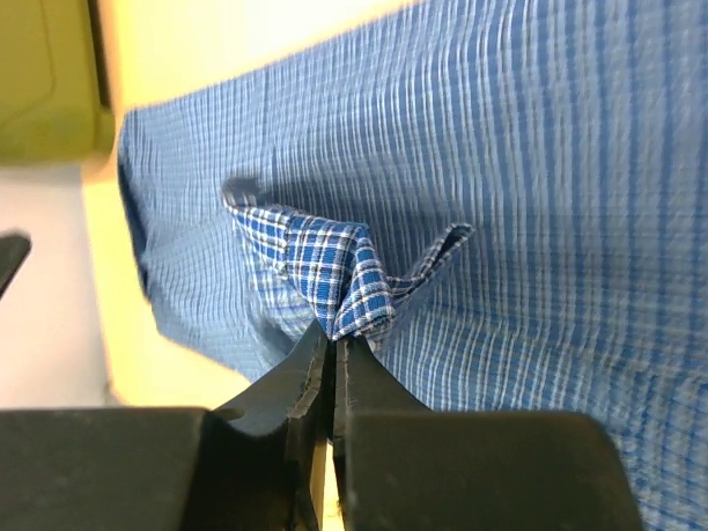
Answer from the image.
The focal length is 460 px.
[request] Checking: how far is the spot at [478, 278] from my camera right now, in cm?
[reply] 20.1 centimeters, roughly.
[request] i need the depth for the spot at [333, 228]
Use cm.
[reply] It's 14.8 centimeters away.
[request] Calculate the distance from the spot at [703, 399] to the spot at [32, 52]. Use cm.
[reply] Around 62.0 centimeters.
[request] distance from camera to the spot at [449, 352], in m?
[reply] That's 0.218 meters.
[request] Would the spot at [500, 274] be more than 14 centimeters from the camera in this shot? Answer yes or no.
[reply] Yes
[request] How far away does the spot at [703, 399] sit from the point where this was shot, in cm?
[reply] 14.9 centimeters, roughly.
